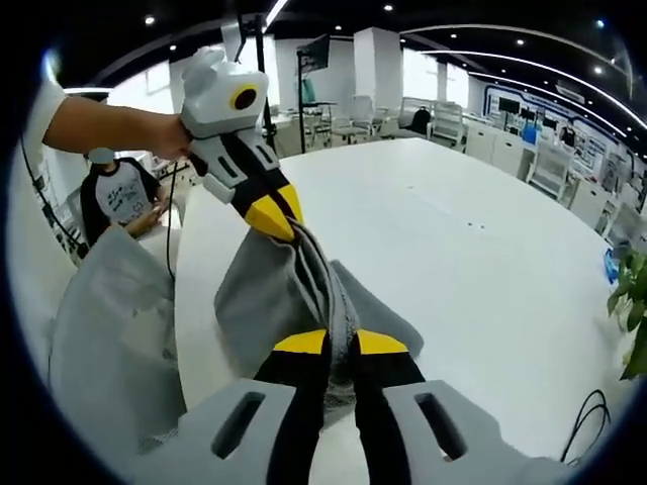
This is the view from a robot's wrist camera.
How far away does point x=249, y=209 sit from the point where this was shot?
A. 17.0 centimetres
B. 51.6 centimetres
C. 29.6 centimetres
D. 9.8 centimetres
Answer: A
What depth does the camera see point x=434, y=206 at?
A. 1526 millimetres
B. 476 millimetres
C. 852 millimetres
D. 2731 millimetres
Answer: B
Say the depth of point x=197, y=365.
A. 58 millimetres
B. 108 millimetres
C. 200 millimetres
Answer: C
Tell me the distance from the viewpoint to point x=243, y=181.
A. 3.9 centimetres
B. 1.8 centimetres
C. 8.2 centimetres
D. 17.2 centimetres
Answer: D
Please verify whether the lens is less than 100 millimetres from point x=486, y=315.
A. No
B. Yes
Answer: A
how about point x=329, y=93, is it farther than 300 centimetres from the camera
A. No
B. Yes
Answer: B
